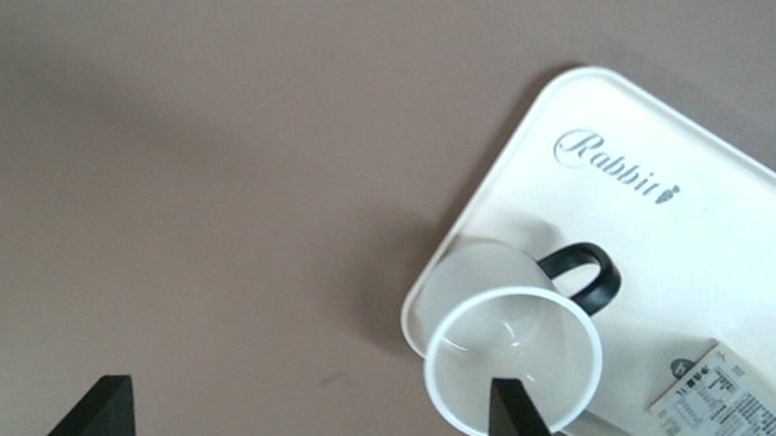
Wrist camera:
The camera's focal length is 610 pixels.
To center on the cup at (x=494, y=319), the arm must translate right.
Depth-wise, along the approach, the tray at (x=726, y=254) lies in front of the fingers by 9.3 in.
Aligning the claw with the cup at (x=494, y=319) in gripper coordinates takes 4.3 in right and 2.0 in down.
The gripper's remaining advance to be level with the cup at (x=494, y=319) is 9.5 in.
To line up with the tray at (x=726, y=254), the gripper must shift right.
